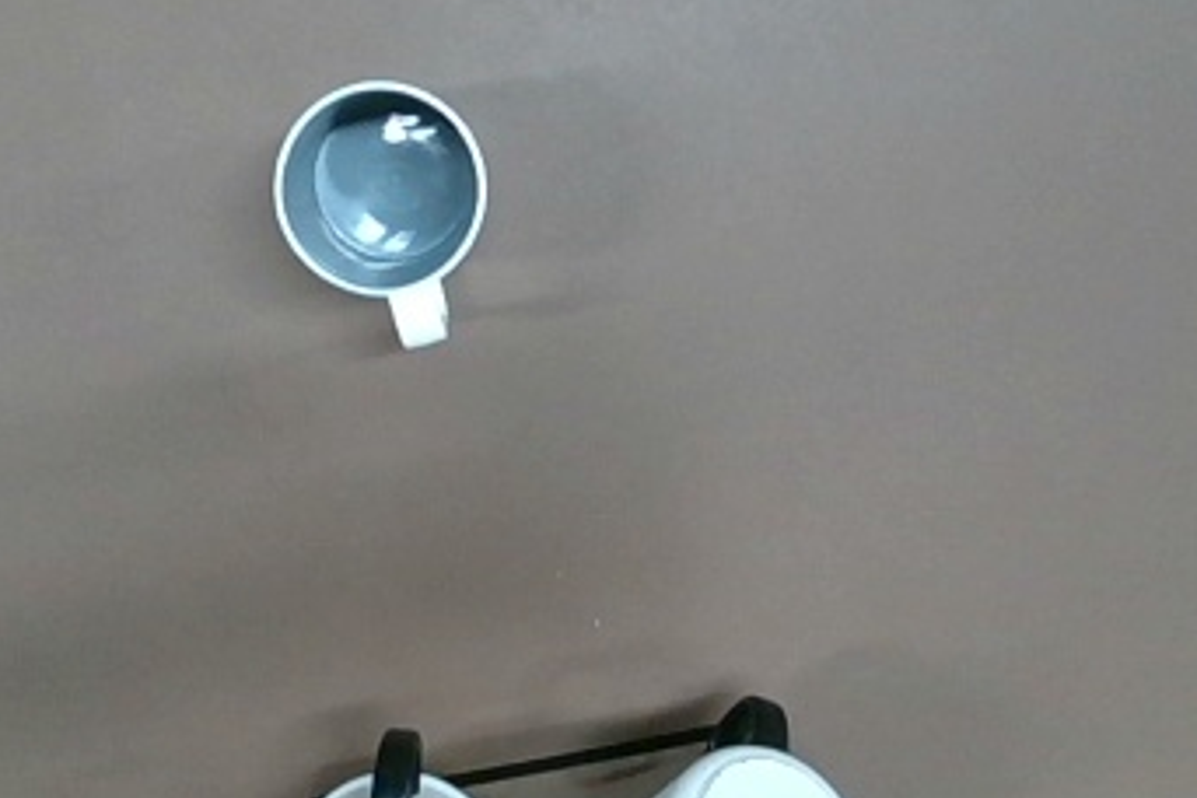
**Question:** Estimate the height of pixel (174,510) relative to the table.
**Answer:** roughly 0 millimetres

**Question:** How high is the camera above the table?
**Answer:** roughly 624 millimetres

